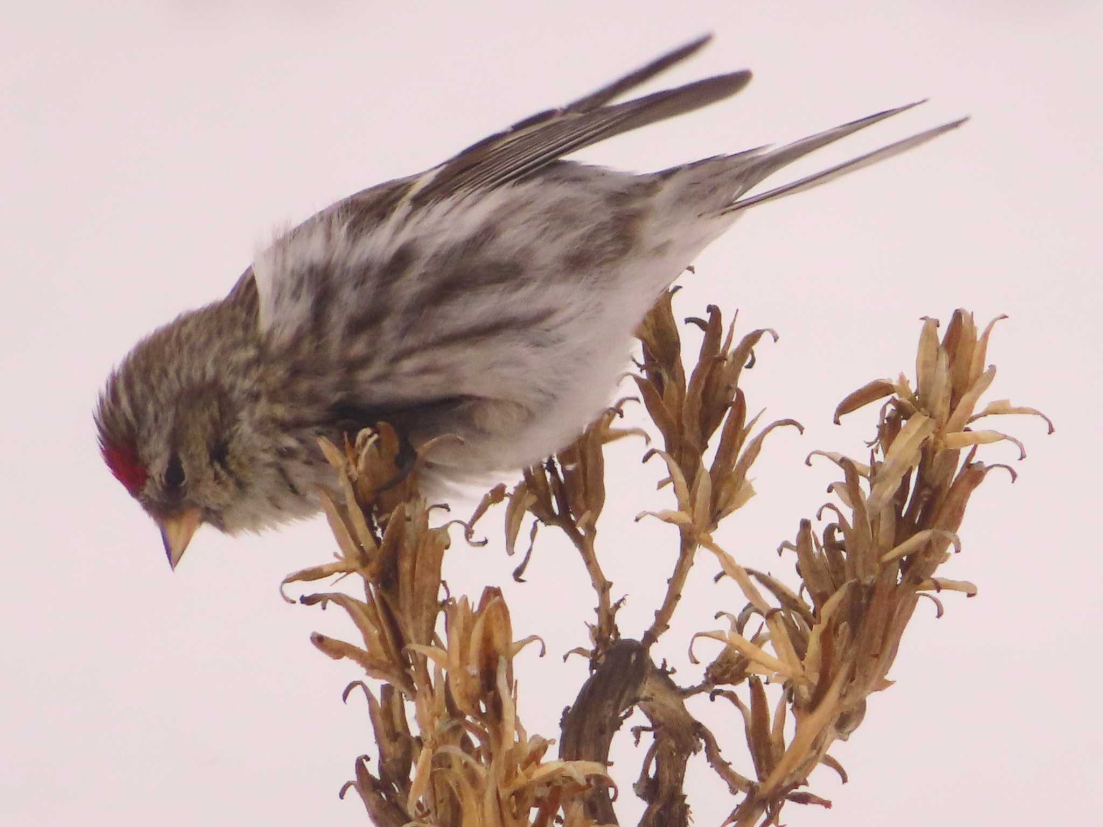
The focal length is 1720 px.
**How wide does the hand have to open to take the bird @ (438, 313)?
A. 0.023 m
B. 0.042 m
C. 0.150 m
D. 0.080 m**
B

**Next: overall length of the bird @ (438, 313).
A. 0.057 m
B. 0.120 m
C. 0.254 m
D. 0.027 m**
B

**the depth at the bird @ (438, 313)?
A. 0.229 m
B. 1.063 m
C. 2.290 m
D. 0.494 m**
A

